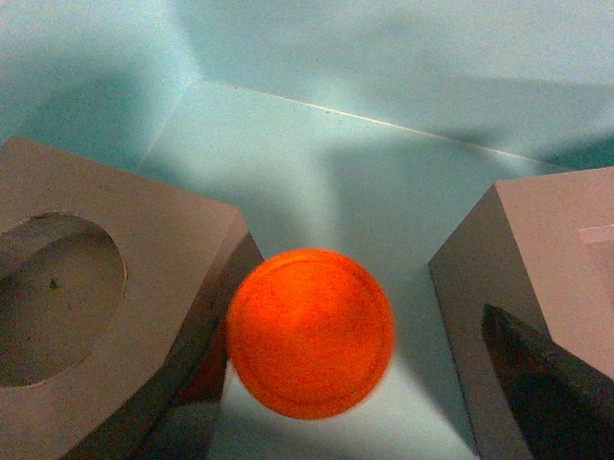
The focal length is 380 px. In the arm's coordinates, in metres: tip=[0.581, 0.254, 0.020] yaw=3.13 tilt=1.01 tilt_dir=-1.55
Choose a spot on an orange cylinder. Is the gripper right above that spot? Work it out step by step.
Orange cylinder: pixel (310, 333)
Going straight down, the gripper lands at: (337, 323)
Error right in the image ≈ -0.007 m
Error up in the image ≈ -0.002 m
Image right, in the arm's axes = (cos(yaw), sin(yaw)) = (cos(3.13), sin(3.13)) = (-1.000, 0.012)
Image up, in the arm's axes = (-sin(yaw), cos(yaw)) = (-0.012, -1.000)
Move = error right × image right + error up × image up = -0.007 × (-1.000, 0.012) + (-0.002) × (-0.012, -1.000) = (0.007, 0.002) m
Goal = tip + move = (0.581, 0.254) + (0.007, 0.002) = (0.588, 0.256) m
Length of the move = √(0.007² + 0.002²) = 0.007 m
Lined up (within 0.02 m)? 0.007 < 0.02, so yes
